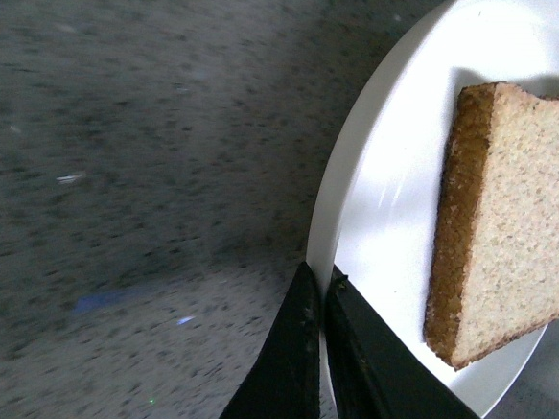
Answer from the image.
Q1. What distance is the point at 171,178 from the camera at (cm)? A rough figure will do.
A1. The camera is 11cm from the point at 171,178.

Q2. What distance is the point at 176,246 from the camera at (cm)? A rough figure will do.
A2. The camera is 12cm from the point at 176,246.

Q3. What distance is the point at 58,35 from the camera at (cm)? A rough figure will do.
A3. The camera is 9cm from the point at 58,35.

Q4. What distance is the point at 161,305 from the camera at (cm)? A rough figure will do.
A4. The camera is 12cm from the point at 161,305.

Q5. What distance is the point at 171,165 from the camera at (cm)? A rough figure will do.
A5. The camera is 11cm from the point at 171,165.

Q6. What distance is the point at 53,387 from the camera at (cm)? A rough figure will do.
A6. The camera is 11cm from the point at 53,387.

